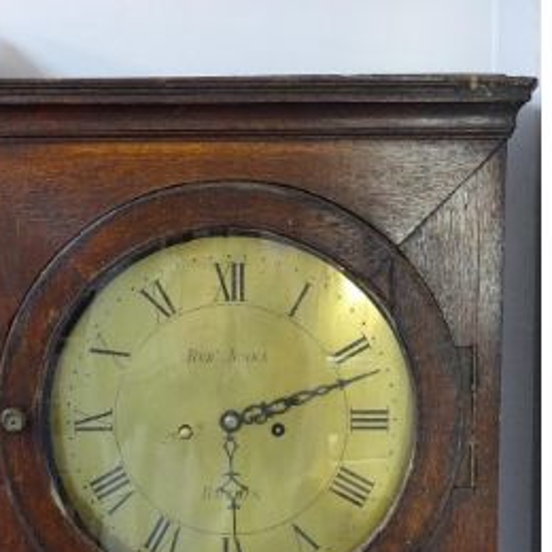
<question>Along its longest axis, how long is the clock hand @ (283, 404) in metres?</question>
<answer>Measured end to end, the clock hand @ (283, 404) is approximately 0.14 metres.</answer>
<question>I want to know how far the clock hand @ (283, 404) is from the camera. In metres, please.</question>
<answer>The distance from the camera to the clock hand @ (283, 404) is 1.50 metres.</answer>
